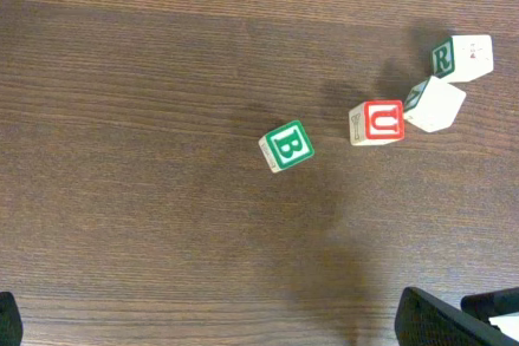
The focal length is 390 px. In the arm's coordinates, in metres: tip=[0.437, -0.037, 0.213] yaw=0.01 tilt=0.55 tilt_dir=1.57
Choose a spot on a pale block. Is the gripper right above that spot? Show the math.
Pale block: pixel (464, 54)
Spot straight below the gripper: (206, 242)
Error right in the picture ≈ 0.201 m
Error up in the picture ≈ 0.150 m
Picture right, in the arm's axes = (cos(yaw), sin(yaw)) = (cos(0.01), sin(0.01)) = (1.000, 0.010)
Picture up, in the arm's axes = (-sin(yaw), cos(yaw)) = (-0.010, 1.000)
Move = error right * picture right + error up * picture up = 0.201 * (1.000, 0.010) + 0.150 * (-0.010, 1.000) = (0.200, 0.152) m
New position = tip + move = (0.437, -0.037) + (0.200, 0.152) = (0.637, 0.115) m
Distance to move = sqrt(0.200^2 + 0.152^2) = 0.251 m
Lined up (within 0.02 m)? 0.251 >= 0.02, so no
